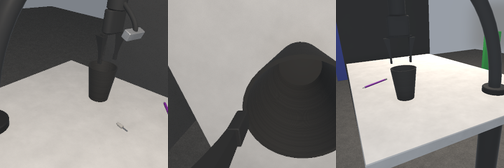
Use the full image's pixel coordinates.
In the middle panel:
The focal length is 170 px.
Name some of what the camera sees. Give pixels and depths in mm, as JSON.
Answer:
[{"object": "cup", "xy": [301, 102], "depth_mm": 198}]

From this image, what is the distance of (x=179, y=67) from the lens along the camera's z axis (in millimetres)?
270

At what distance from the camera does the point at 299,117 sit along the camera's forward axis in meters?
0.179

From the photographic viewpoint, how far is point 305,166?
0.297 metres

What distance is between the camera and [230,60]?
0.805ft

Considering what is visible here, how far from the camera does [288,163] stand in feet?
0.993

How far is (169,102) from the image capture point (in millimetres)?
717
